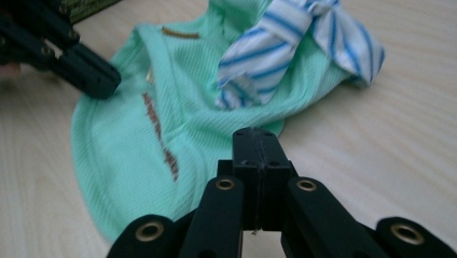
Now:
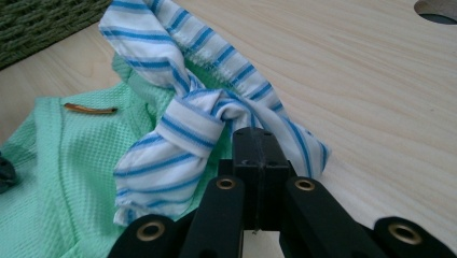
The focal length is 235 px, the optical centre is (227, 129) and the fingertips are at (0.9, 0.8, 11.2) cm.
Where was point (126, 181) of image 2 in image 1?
[229, 69]
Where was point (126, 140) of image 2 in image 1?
[211, 56]
